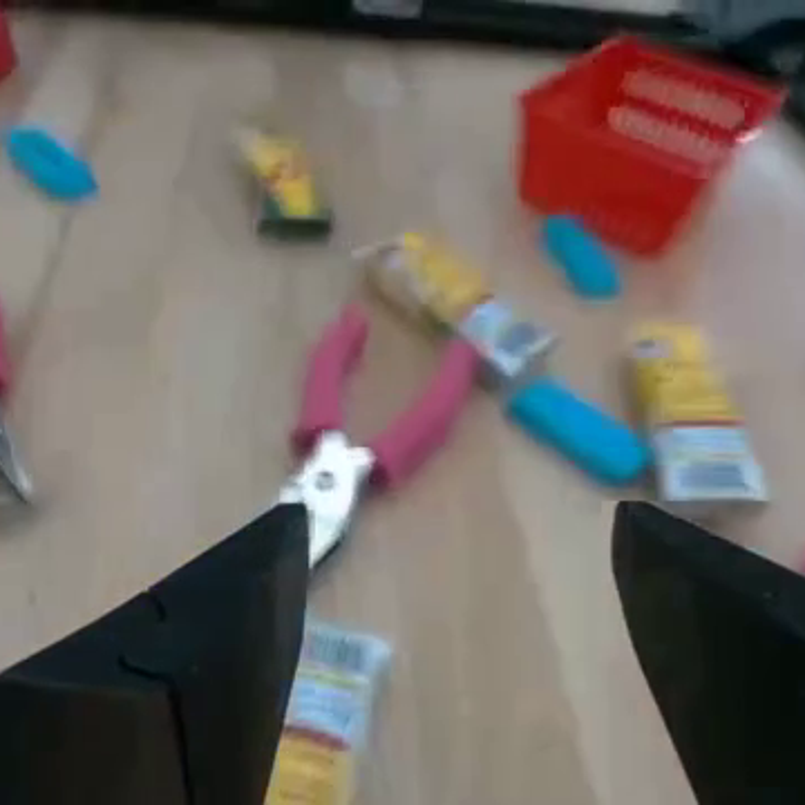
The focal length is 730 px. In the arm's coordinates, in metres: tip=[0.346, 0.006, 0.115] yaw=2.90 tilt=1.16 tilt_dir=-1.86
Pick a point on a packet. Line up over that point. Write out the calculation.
Packet: pixel (320, 716)
Spot straight below the gripper: (384, 796)
Error right in the picture ≈ -0.018 m
Error up in the picture ≈ 0.014 m
Picture right, in the arm's axes = (cos(yaw), sin(yaw)) = (cos(2.90), sin(2.90)) = (-0.971, 0.239)
Picture up, in the arm's axes = (-sin(yaw), cos(yaw)) = (-0.239, -0.971)
Move = error right · picture right + error up · picture up = -0.018 · (-0.971, 0.239) + 0.014 · (-0.239, -0.971) = (0.014, -0.018) m
Target = tip + move = (0.346, 0.006) + (0.014, -0.018) = (0.360, -0.012) m
Length of the move = √(0.014² + (-0.018)²) = 0.023 m
Lined up before the move (within 0.02 m)? 0.023 ≥ 0.02, so no
